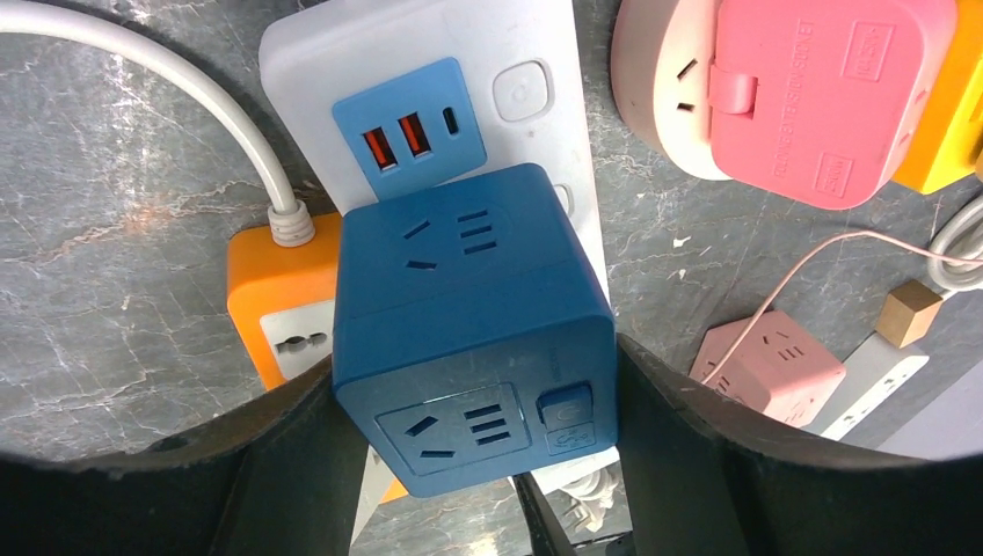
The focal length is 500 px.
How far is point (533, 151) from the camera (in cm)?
13.9
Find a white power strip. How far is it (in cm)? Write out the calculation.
Pixel: (424, 89)
Edge pixels: (299, 145), (589, 145)
Size in pixels = 589 − 299 = 290 px
Physical size ≈ 7.8 cm
Distance = focal length × physical size / size in pixels = 500 × 7.8 / 290 = 13.4 cm
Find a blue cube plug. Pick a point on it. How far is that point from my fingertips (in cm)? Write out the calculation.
Where the fingertips would meet: at (493, 342), depth ≈ 14.9 cm
Blue cube plug: at (475, 359), depth ≈ 10.2 cm
Ahead = object depth − fingertip depth = 10.2 − 14.9 = -4.7 cm
Right of the fingertips ≈ -0.3 cm
Down from the fingertips ≈ -0.2 cm
Distance = √(ahead² + right² + down²) = √((-4.7)² + (-0.3)² + (-0.2)²) = 4.7 cm
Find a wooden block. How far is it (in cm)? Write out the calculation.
Pixel: (912, 304)
Edge pixels: (891, 344), (923, 283)
Size in pixels = √((923 − 891)² + (344 − 283)²) = 69 px
Physical size ≈ 5.5 cm
Distance = focal length × physical size / size in pixels = 500 × 5.5 / 69 = 39.9 cm
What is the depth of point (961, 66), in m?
0.125
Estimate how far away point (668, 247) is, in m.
0.262
